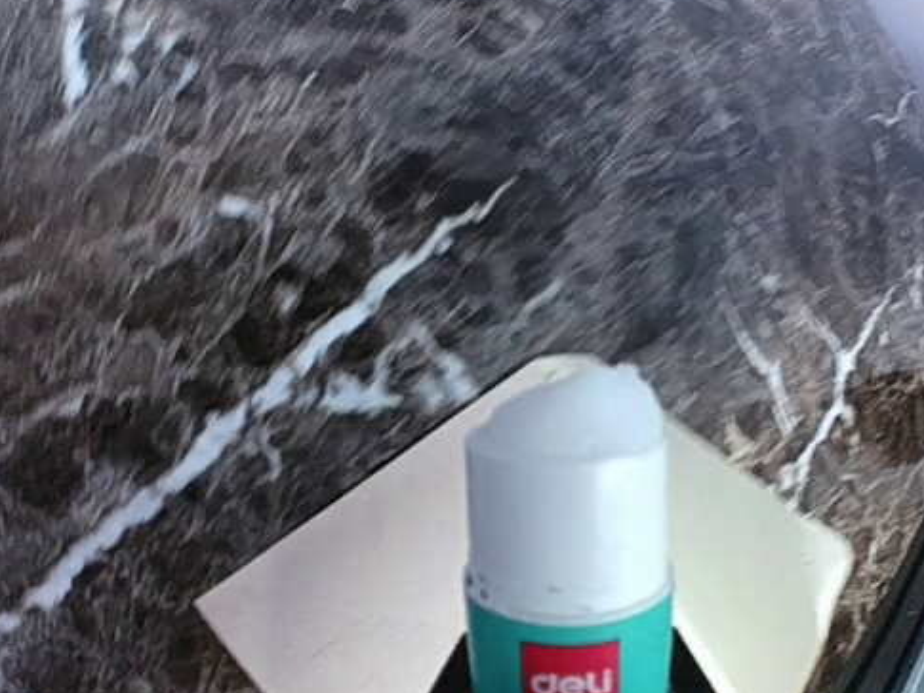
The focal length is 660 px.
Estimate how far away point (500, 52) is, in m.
0.216
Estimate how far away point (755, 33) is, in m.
0.351
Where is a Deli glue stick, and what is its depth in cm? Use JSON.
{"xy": [568, 577], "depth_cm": 5.7}
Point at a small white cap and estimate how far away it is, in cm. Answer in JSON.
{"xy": [568, 459], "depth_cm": 5.7}
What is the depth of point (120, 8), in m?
0.136
